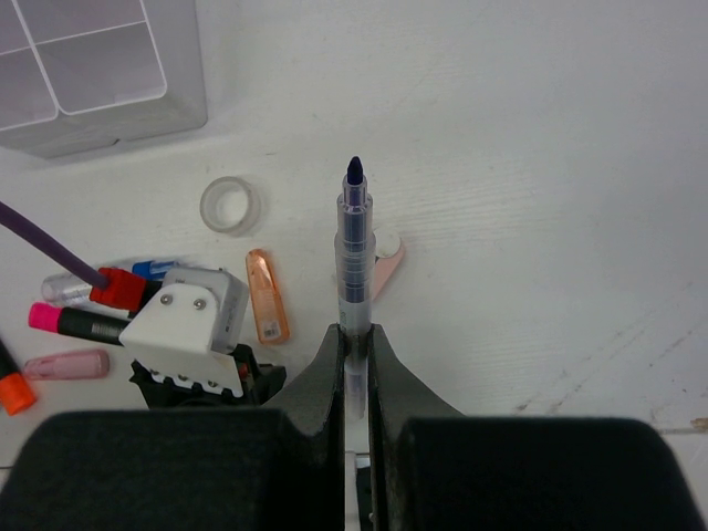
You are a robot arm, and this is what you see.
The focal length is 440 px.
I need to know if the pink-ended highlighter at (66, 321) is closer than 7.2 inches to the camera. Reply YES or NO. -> NO
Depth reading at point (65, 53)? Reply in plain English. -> 13.4 inches.
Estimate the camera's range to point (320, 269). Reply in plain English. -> Around 15.3 inches.
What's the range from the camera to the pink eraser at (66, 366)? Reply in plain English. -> Its depth is about 16.0 inches.
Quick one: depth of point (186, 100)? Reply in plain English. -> I'd estimate 14.3 inches.
